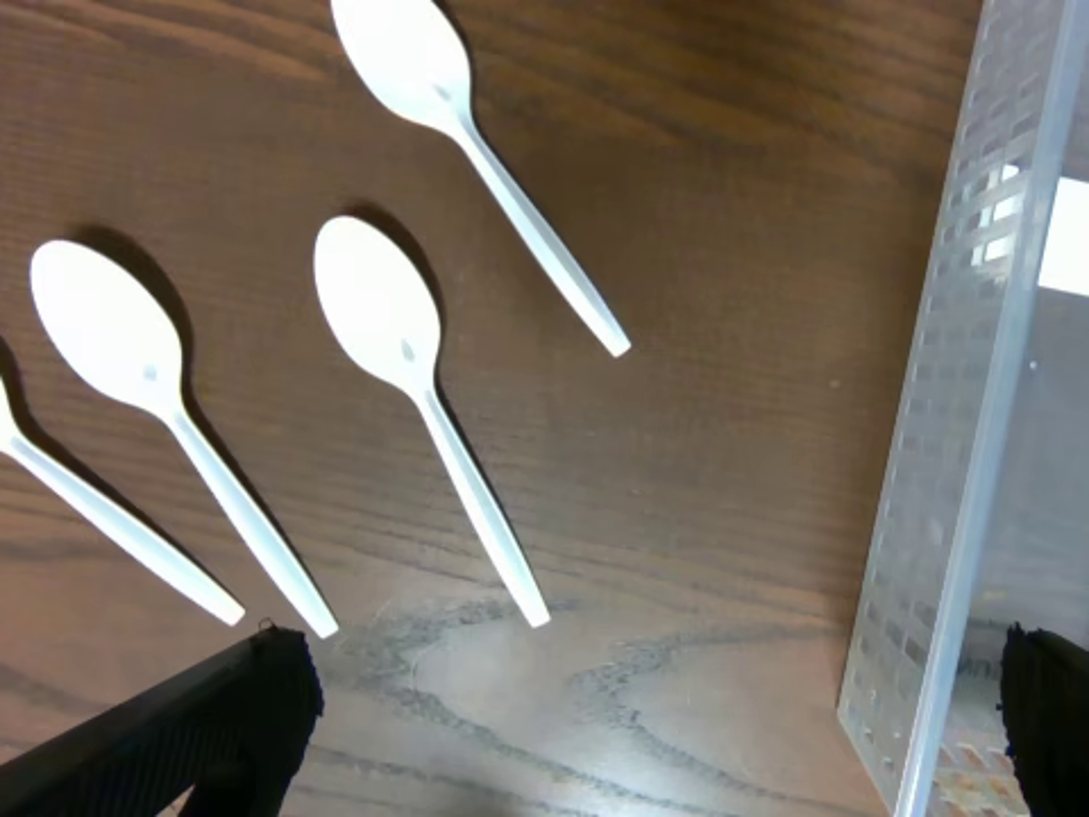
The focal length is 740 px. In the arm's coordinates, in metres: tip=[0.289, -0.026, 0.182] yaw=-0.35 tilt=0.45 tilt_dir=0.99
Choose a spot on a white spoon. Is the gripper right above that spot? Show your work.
White spoon: pixel (400, 37)
Going straight down, the gripper lands at: (591, 484)
Error right in the image ≈ -0.071 m
Error up in the image ≈ 0.162 m
Image right, in the arm's axes = (cos(yaw), sin(yaw)) = (cos(-0.35), sin(-0.35)) = (0.939, -0.343)
Image up, in the arm's axes = (-sin(yaw), cos(yaw)) = (0.343, 0.939)
Move = error right × image right + error up × image up = -0.071 × (0.939, -0.343) + 0.162 × (0.343, 0.939) = (-0.011, 0.176) m
Goal = tip + move = (0.289, -0.026) + (-0.011, 0.176) = (0.278, 0.150) m
Length of the move = √((-0.011)² + 0.176²) = 0.176 m
Lined up (within 0.02 m)? 0.176 ≥ 0.02, so no
